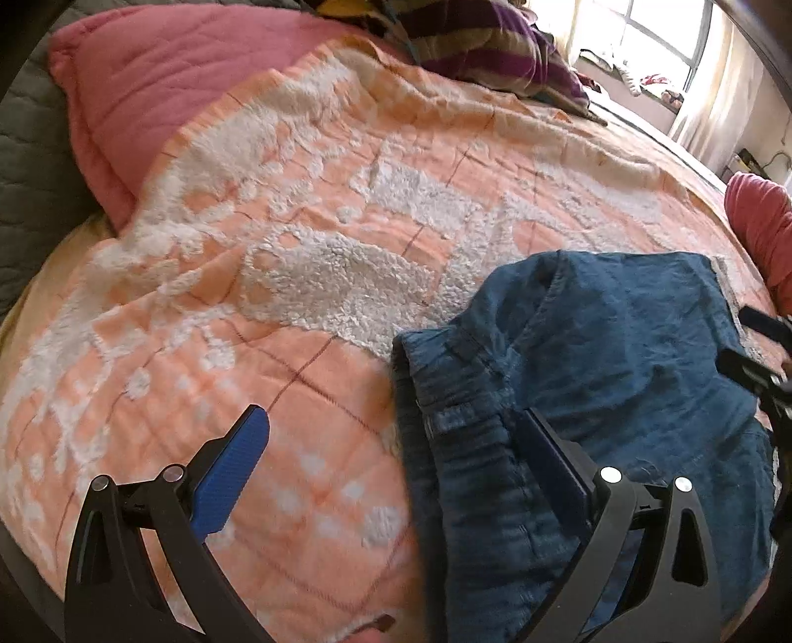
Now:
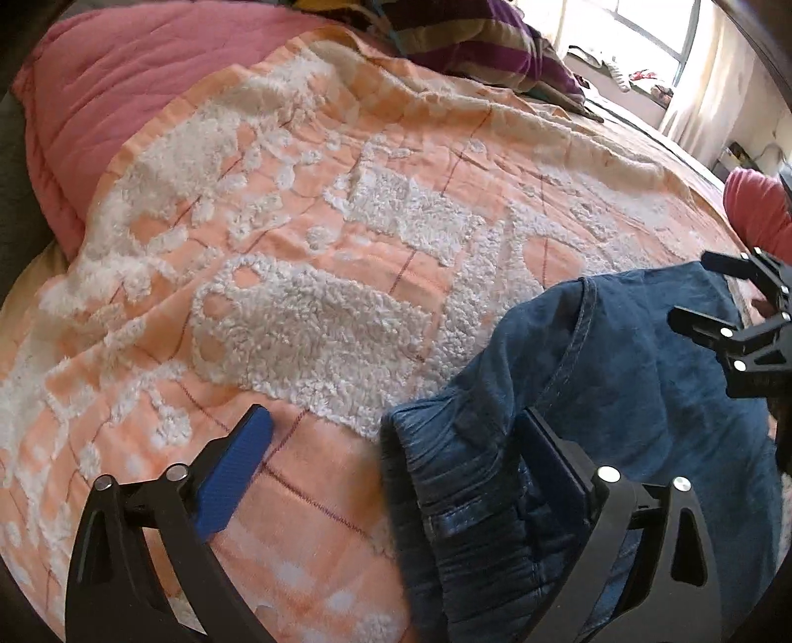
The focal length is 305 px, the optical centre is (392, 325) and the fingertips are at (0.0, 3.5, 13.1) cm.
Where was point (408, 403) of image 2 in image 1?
[414, 330]
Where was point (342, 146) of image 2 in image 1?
[363, 143]
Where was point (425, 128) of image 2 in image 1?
[435, 129]
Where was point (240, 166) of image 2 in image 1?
[278, 156]
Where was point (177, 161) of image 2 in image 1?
[227, 148]
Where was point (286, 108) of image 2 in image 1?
[316, 109]
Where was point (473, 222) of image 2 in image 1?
[472, 207]
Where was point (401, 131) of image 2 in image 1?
[414, 131]
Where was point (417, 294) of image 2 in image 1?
[423, 257]
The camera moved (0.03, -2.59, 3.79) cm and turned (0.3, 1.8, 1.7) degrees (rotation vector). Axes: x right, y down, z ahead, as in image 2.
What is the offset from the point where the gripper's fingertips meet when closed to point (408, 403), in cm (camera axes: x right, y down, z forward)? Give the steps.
In image 1: (414, 330)
Lens distortion: small
With the camera's turn undone = (414, 330) rotated by (-0.3, -1.8, -1.7) degrees = (405, 331)
Parallax in y = 331 - 403 = -72 px
Pixels from centre = 331 - 325 = 6 px
Depth = (focal length · move down - pixels from centre · move ahead) / parallax = (305 · (-2.59) - 6 · 3.79) / (-72) = (-789.95 - 22.74) / (-72) = -812.69 / (-72) = 11.3 cm
Right of the camera = (x - centre x) · depth / focal length = (408 - 392) · 11.3 / 305 = 0.6 cm
Down from the camera = (y - centre y) · depth / focal length = (403 - 325) · 11.3 / 305 = 2.9 cm
From the fingertips = (right, down, depth) - fingertips = (0.6, 2.9, 11.3) - (0.0, 3.5, 13.1) = (0.6, -0.6, -1.8) cm
Would closing now pinch that exact spot? yes
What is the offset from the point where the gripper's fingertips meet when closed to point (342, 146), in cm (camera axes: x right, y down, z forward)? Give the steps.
In image 1: (363, 143)
Lens distortion: too large to triangulate
Estimated depth ≈ 22.3 cm
Right of the camera ≈ -4.3 cm
Down from the camera ≈ -15.2 cm
From the fingertips = (right, down, depth) - fingertips = (-4.3, -15.2, 22.3) - (0.0, 3.5, 13.1) = (-4.3, -18.7, 9.2) cm
Would closing now pinch that exact spot? no
